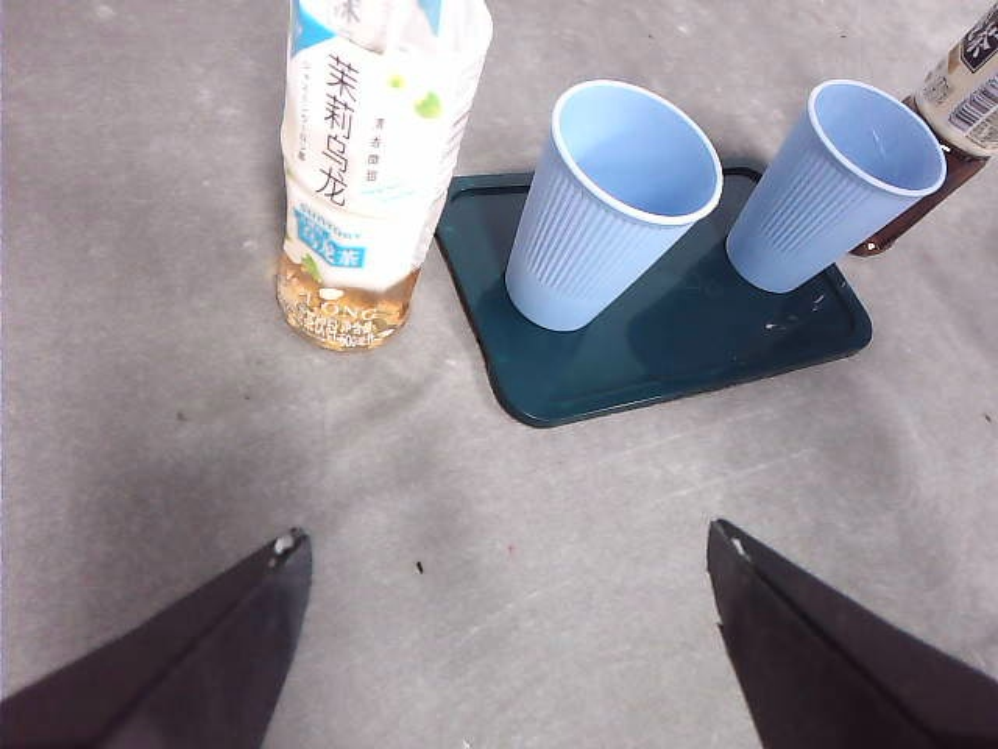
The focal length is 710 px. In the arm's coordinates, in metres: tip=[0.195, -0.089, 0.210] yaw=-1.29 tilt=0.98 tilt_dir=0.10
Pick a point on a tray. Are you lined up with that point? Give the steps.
Tray: pixel (691, 331)
Where the gripper would land if lowered straight down: (387, 720)
Gap right in the picture: about 0.158 m
Gap up in the picture: about 0.211 m
Picture right, in the arm's axes = (cos(yaw), sin(yaw)) = (cos(-1.29), sin(-1.29)) = (0.277, -0.961)
Picture up, in the arm's axes = (-sin(yaw), cos(yaw)) = (0.961, 0.277)
Move = gap right * picture right + gap up * picture up = 0.158 * (0.277, -0.961) + 0.211 * (0.961, 0.277) = (0.247, -0.093) m
New position = tip + move = (0.195, -0.089) + (0.247, -0.093) = (0.442, -0.182) m
Length of the move = sqrt(0.247^2 + (-0.093)^2) = 0.264 m
Lined up (within 0.02 m)? 0.264 >= 0.02, so no
